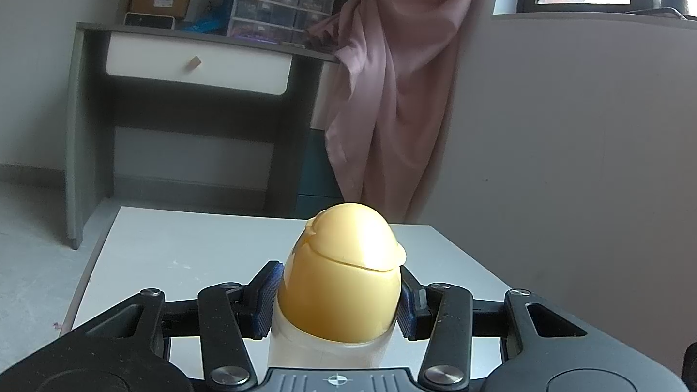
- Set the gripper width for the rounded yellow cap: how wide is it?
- 36 mm.
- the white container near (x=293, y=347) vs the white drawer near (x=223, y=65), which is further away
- The white drawer.
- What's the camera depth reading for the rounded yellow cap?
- 103 mm.
